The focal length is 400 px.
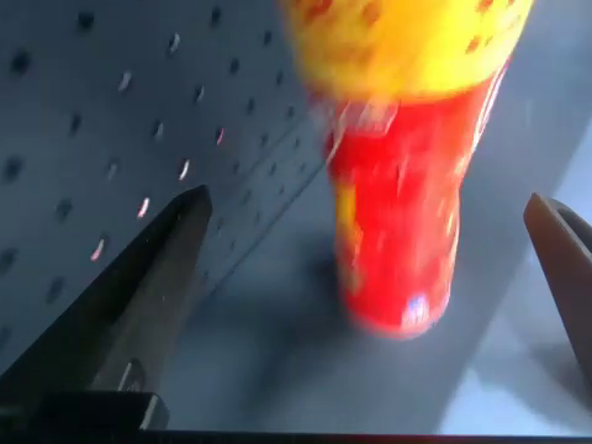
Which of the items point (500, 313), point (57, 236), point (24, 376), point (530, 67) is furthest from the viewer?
point (530, 67)

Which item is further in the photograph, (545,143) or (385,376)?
(545,143)

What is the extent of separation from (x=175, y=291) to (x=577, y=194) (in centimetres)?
27.1

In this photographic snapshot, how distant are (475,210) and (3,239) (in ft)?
0.805

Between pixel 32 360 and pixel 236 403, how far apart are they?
0.162 m

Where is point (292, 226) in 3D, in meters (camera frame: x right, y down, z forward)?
(-0.001, 0.003, 0.275)

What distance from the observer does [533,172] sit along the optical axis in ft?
0.883

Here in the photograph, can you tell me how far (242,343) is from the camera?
0.775 feet

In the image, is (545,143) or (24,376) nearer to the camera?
(24,376)

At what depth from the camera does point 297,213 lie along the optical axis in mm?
280

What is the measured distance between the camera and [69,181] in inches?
6.43

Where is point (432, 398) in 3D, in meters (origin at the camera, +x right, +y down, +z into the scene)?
(0.070, 0.091, 0.200)

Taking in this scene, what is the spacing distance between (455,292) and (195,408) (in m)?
0.158

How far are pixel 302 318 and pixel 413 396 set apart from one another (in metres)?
0.074

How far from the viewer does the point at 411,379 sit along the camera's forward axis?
8.17 inches

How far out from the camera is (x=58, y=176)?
0.159 meters

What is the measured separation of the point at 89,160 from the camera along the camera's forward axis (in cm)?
16.5

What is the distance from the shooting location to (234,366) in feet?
0.751

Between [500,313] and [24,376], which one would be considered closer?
[24,376]

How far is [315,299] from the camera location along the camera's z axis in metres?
0.242

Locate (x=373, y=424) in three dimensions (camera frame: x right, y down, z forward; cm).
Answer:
(3.9, 10.3, 19.9)

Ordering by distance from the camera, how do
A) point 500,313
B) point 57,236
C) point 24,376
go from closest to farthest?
point 24,376 < point 57,236 < point 500,313

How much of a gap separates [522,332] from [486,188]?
4.00 inches
